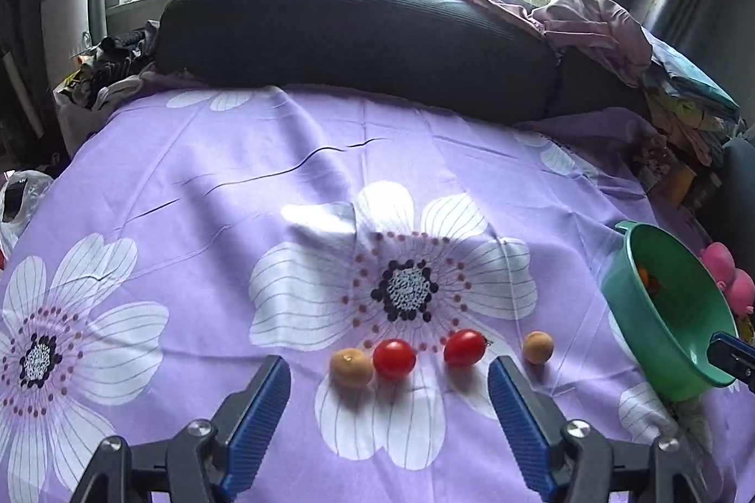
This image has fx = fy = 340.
<question>Panning which way, right or left, would be a mistake if you want the dark cushion @ <238, 29> centred in the shot?
A) left
B) right</question>
<answer>B</answer>
<question>In an upside-down mirrored copy of this picture, flipped only top to bottom, which half holds the part of the purple flowered cloth @ <168, 264>: right or left?
A) right
B) left</question>
<answer>B</answer>
<question>To tow the dark cushion @ <238, 29> further from the centre of the photo, which side of it should the rope be tied to, left or right?
A) left
B) right</question>
<answer>A</answer>
<question>To fix the centring error on the green bowl @ <667, 330>, should the camera be rotated left or right?
A) right
B) left</question>
<answer>A</answer>
